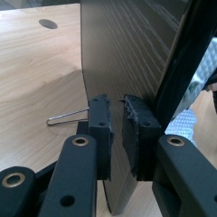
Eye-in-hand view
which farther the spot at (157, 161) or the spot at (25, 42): spot at (25, 42)
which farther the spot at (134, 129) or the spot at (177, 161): spot at (134, 129)
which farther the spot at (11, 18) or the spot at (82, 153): spot at (11, 18)
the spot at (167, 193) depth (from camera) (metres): 0.07
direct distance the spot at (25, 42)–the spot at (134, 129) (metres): 0.40
